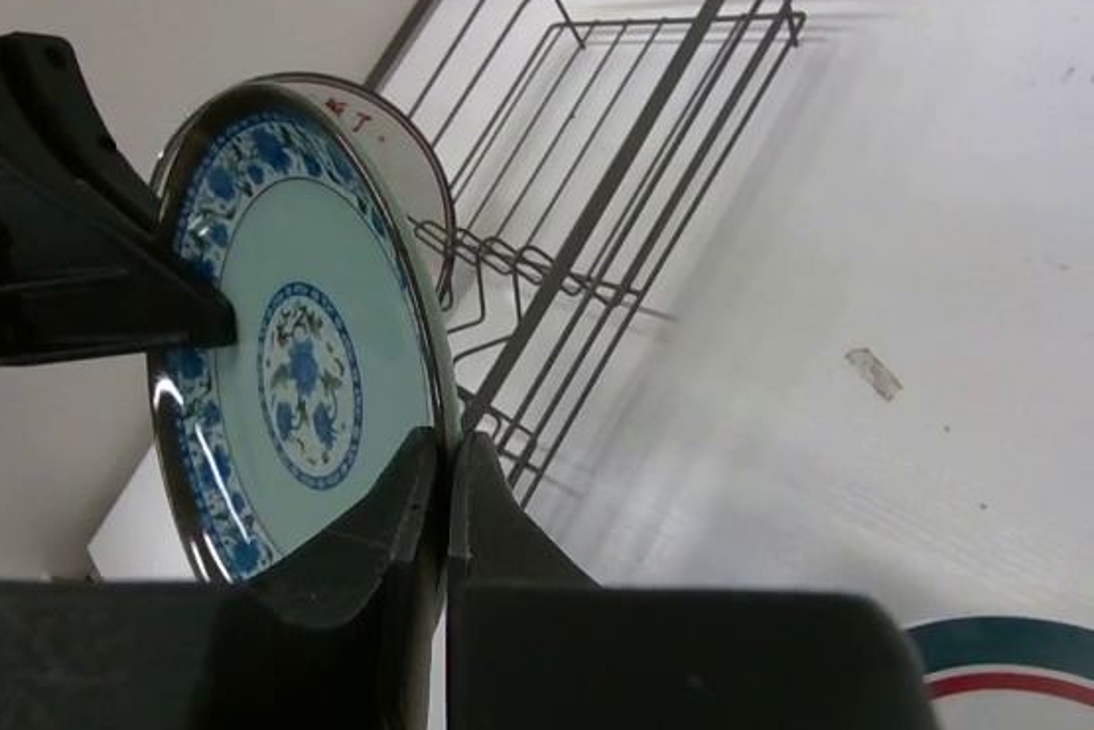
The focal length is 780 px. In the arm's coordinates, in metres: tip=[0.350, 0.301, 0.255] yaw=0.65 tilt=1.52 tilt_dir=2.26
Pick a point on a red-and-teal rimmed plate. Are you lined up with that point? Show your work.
Red-and-teal rimmed plate: pixel (1008, 679)
Going straight down, the gripper lands at: (826, 688)
Gap right in the picture ≈ 0.062 m
Gap up in the picture ≈ -0.007 m
Picture right, in the arm's axes = (cos(yaw), sin(yaw)) = (cos(0.65), sin(0.65)) = (0.796, 0.605)
Picture up, in the arm's axes = (-sin(yaw), cos(yaw)) = (-0.605, 0.796)
Move = gap right * picture right + gap up * picture up = 0.062 * (0.796, 0.605) + (-0.007) * (-0.605, 0.796) = (0.054, 0.032) m
Target = tip + move = (0.350, 0.301) + (0.054, 0.032) = (0.404, 0.333) m
Distance to move = sqrt(0.054^2 + 0.032^2) = 0.063 m
Lined up (within 0.02 m)? 0.063 >= 0.02, so no
